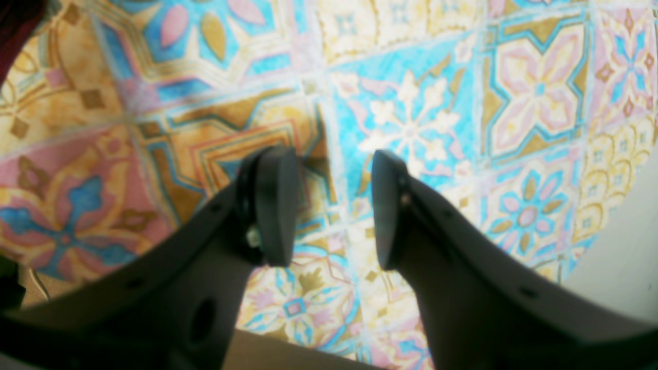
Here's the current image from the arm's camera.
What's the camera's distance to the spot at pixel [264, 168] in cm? 8.8
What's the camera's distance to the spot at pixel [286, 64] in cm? 13.1
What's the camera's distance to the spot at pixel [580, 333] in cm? 4.3
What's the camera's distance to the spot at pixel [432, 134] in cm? 16.3
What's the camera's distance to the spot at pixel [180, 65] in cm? 11.9
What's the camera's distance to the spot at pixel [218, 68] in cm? 12.4
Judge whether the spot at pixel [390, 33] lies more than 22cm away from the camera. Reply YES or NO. NO.
